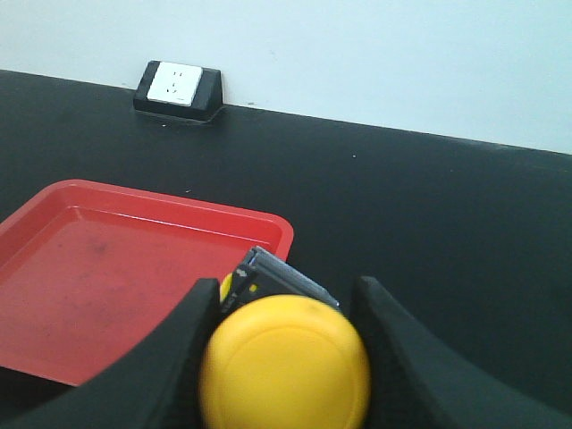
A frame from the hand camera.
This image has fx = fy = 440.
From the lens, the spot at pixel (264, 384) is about 7 cm away.
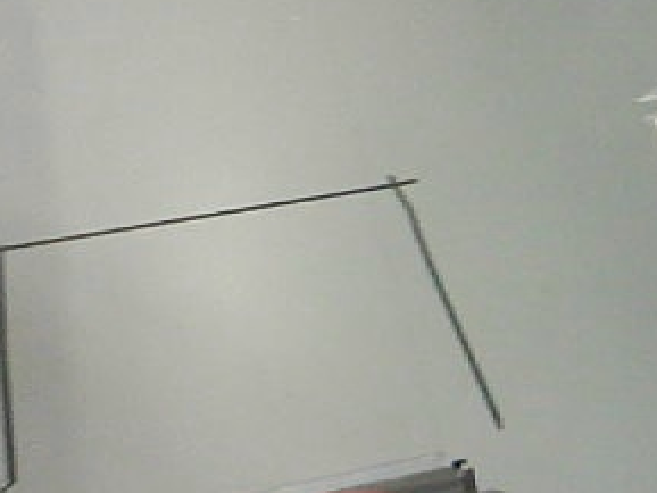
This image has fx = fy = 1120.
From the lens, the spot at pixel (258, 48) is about 201 cm away.
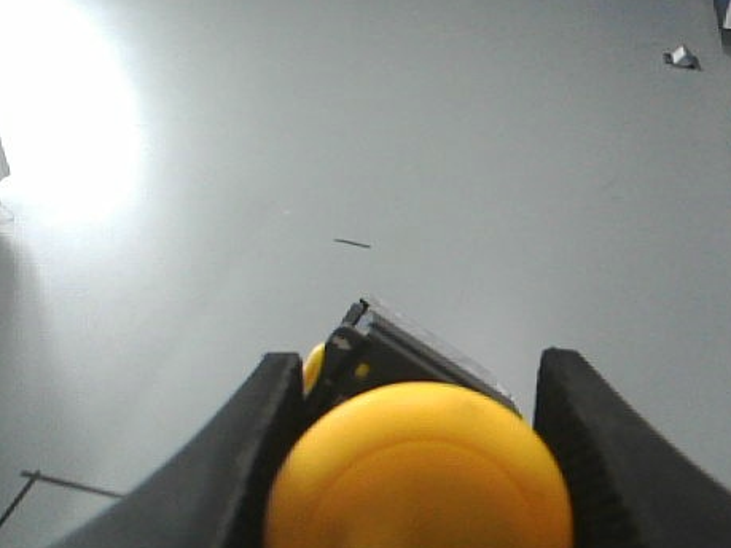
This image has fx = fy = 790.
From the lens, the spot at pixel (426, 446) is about 10 cm away.
